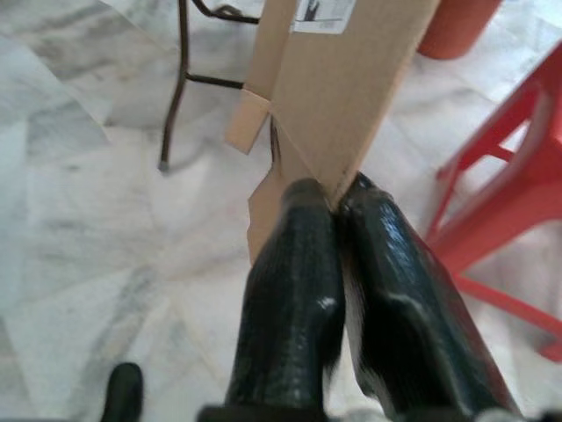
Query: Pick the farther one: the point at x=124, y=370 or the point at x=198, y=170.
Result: the point at x=198, y=170
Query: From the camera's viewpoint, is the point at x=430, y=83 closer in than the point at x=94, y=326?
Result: no
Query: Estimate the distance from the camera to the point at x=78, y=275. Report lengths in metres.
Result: 0.805 m
